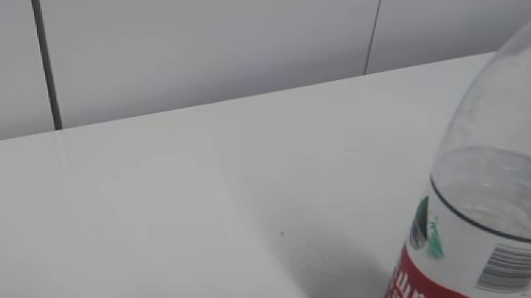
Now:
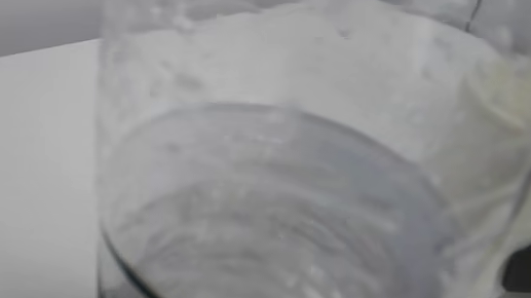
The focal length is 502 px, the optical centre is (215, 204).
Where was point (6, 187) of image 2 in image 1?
[289, 197]
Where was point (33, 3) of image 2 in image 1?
[303, 70]
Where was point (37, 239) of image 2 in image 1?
[308, 230]
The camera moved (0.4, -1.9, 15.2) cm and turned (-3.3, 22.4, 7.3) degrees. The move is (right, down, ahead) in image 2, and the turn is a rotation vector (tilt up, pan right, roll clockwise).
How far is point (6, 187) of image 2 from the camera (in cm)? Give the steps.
Same point in image 1: (289, 197)
Lens distortion: small
Without the rotation = (289, 197) rotated by (3.3, -22.4, -7.3) degrees = (87, 171)
Disparity in x = 87 - 6 = 81 px
Pixels from centre = 87 - 215 = -128 px
Depth = (focal length * move right - pixels from centre * move ahead) / disparity = (502 * 0.4 - (-128) * 15.2) / 81 = (200.8 - (-1945.6)) / 81 = 2146.4 / 81 = 26.5 cm
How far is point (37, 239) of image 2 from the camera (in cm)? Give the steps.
Same point in image 1: (308, 230)
Lens distortion: small
Without the rotation = (308, 230) rotated by (3.3, -22.4, -7.3) degrees = (110, 201)
Disparity in x = 110 - 37 = 73 px
Pixels from centre = 110 - 215 = -105 px
Depth = (focal length * move right - pixels from centre * move ahead) / disparity = (502 * 0.4 - (-105) * 15.2) / 73 = (200.8 - (-1596)) / 73 = 1796.8 / 73 = 24.6 cm
